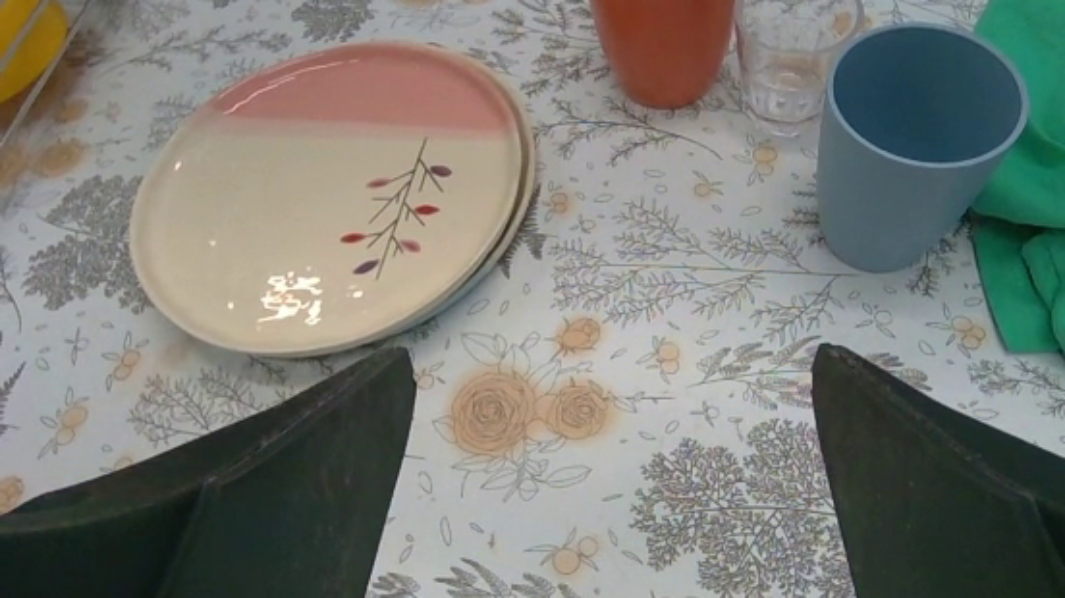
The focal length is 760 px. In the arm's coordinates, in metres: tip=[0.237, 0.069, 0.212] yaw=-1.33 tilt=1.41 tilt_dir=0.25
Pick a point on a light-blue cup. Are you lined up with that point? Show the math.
Light-blue cup: at (928, 105)
Where the gripper would land if it went straight down: (656, 556)
Offset right in the image: about 0.132 m
Offset up in the image: about 0.180 m
Image right, in the arm's axes = (cos(yaw), sin(yaw)) = (cos(-1.33), sin(-1.33)) = (0.238, -0.971)
Image up, in the arm's axes = (-sin(yaw), cos(yaw)) = (0.971, 0.238)
Move = offset right * image right + offset up * image up = 0.132 * (0.238, -0.971) + 0.180 * (0.971, 0.238) = (0.206, -0.085) m
New position = tip + move = (0.237, 0.069) + (0.206, -0.085) = (0.443, -0.016) m
Distance to move = sqrt(0.206^2 + (-0.085)^2) = 0.223 m
Lined up (within 0.02 m)? 0.223 >= 0.02, so no
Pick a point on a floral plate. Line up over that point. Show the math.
Floral plate: at (323, 205)
Where the gripper would land if it went straight down: (656, 556)
Offset right in the image: about -0.170 m
Offset up in the image: about 0.172 m
Image right, in the arm's axes = (cos(yaw), sin(yaw)) = (cos(-1.33), sin(-1.33)) = (0.238, -0.971)
Image up, in the arm's axes = (-sin(yaw), cos(yaw)) = (0.971, 0.238)
Move = offset right * image right + offset up * image up = -0.170 * (0.238, -0.971) + 0.172 * (0.971, 0.238) = (0.127, 0.206) m
New position = tip + move = (0.237, 0.069) + (0.127, 0.206) = (0.364, 0.275) m
Distance to move = sqrt(0.127^2 + 0.206^2) = 0.242 m
Lined up before the move (within 0.02 m)? 0.242 >= 0.02, so no
